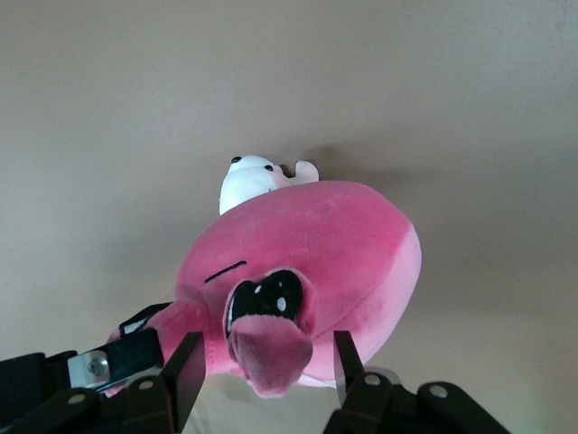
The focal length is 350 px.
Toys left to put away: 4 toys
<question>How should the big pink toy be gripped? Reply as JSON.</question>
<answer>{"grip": "gentle but firm", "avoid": "pinching or pulling the stitching"}</answer>
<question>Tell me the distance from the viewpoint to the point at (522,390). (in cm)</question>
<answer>~55.0 centimeters</answer>
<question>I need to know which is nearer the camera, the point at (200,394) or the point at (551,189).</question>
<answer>The point at (551,189)</answer>
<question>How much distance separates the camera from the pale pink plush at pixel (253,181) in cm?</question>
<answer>~42.5 centimeters</answer>
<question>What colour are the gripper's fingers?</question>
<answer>The gripper's fingers are black.</answer>
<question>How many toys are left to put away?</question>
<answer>There are 4 toys left to put away.</answer>
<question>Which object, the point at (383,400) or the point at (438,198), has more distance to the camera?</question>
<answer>The point at (438,198)</answer>
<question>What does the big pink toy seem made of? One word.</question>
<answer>Fabric</answer>
